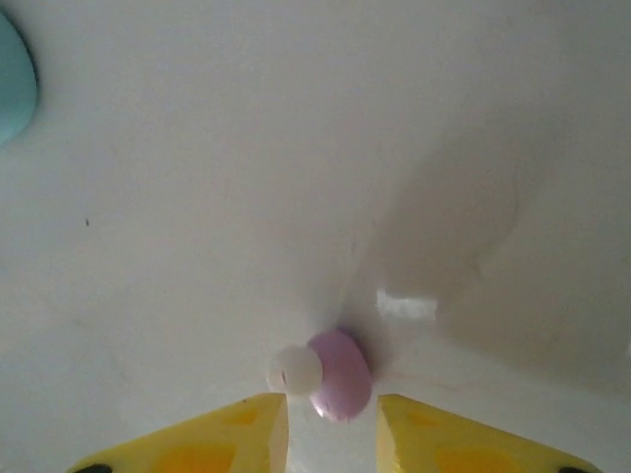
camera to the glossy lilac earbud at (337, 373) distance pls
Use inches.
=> Approx. 4.1 inches
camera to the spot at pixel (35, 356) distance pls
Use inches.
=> Approx. 8.4 inches
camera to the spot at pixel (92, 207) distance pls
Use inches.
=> Approx. 5.7 inches
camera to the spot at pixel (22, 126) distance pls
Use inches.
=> Approx. 5.3 inches
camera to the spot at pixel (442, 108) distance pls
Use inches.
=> Approx. 3.2 inches
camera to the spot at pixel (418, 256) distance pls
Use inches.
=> Approx. 3.8 inches
